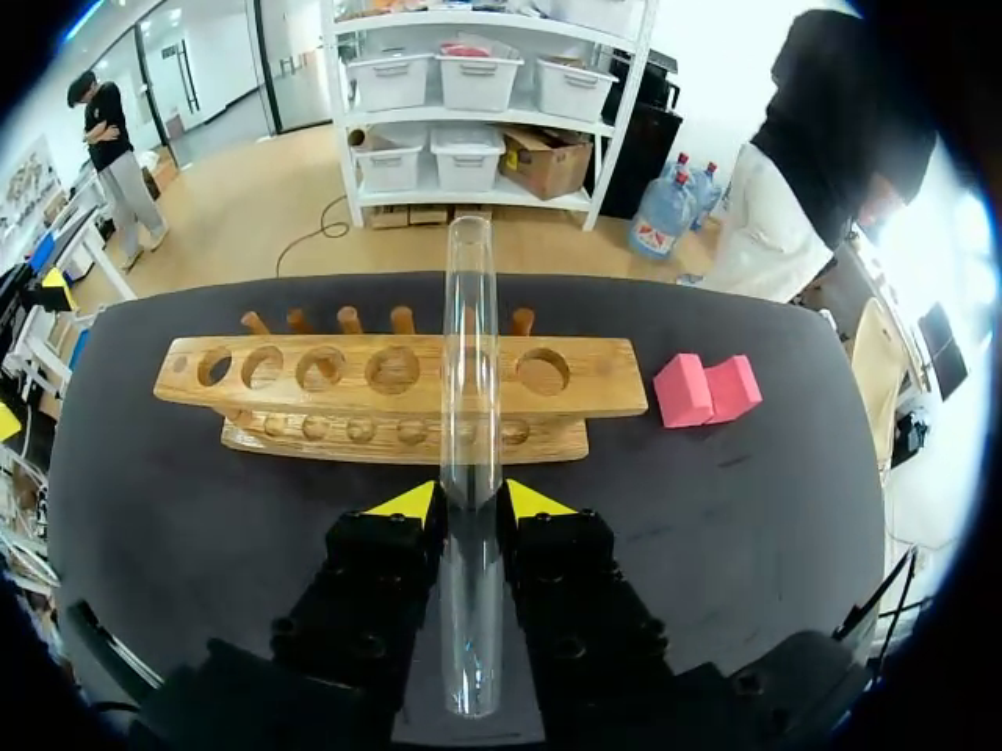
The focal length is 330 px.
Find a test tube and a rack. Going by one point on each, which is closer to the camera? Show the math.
Test tube: pixel (472, 579), depth: about 9.2 cm
Rack: pixel (506, 194), depth: about 134.5 cm
Depths: 9.2 < 134.5
Answer: test tube
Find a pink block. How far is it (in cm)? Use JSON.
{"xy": [680, 384], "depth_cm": 19.7}
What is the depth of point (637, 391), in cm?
12.9
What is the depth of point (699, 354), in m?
0.25
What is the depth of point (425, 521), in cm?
8.1
